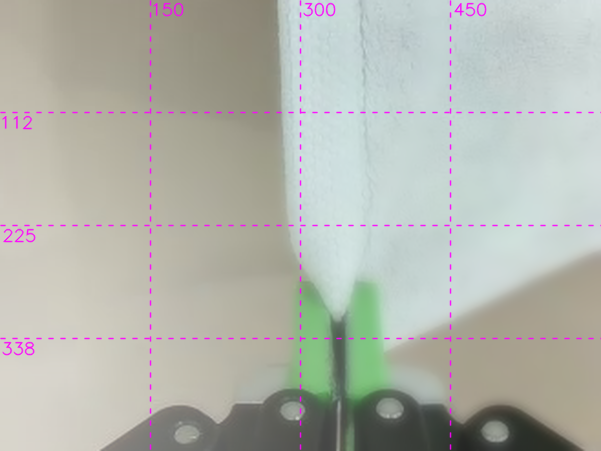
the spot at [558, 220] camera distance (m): 0.240
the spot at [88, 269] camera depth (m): 0.238
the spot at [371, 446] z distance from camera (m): 0.099
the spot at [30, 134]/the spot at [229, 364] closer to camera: spot at [30, 134]
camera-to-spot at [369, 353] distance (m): 0.125
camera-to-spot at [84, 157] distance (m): 0.220
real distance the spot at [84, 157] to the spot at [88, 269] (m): 0.044
